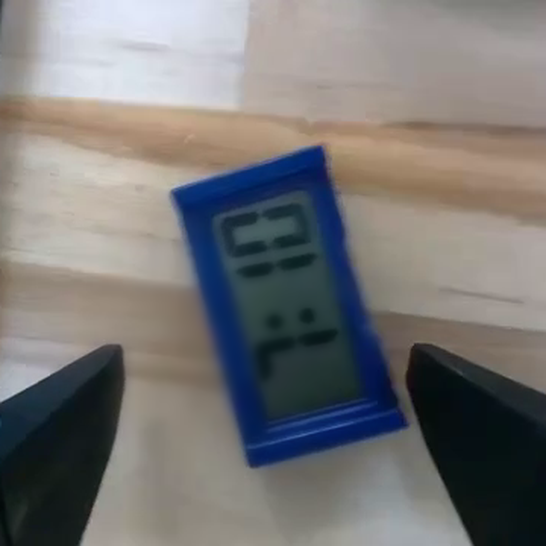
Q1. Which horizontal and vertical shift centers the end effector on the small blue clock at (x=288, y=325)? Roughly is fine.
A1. 4 millimetres right, 10 millimetres up.

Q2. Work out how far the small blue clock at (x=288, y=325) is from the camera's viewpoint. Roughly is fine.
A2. 106 millimetres.

